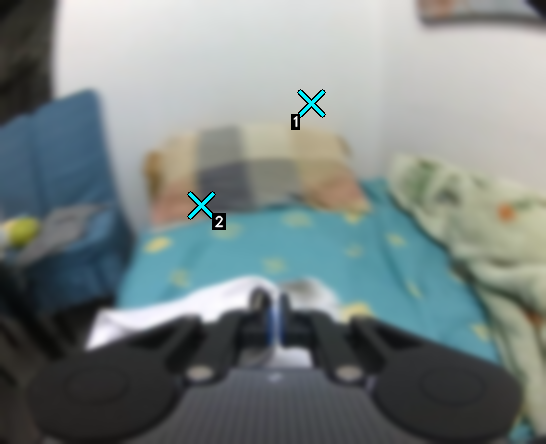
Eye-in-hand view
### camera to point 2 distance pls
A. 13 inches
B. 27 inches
B

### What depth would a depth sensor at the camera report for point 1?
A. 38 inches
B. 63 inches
A

